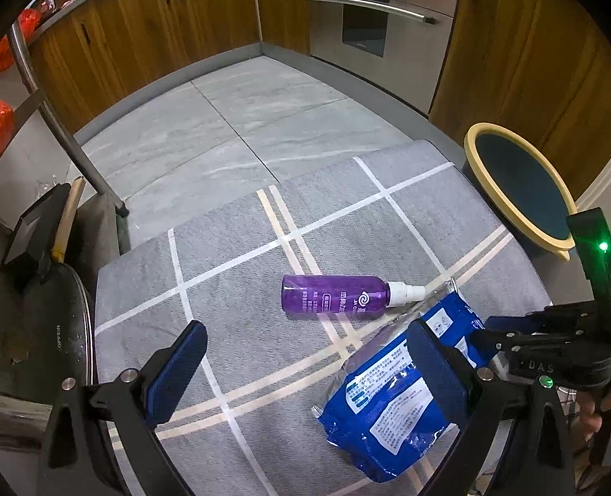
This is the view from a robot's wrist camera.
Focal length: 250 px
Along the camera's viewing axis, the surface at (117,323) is 20.7 cm out.
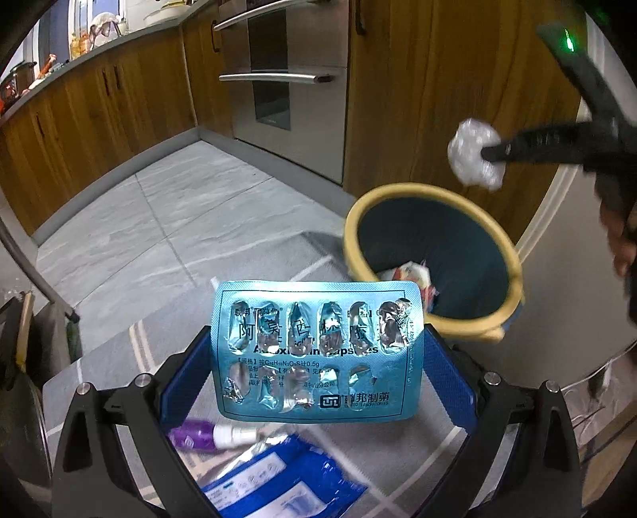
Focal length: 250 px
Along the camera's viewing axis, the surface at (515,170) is 28.0 cm out.
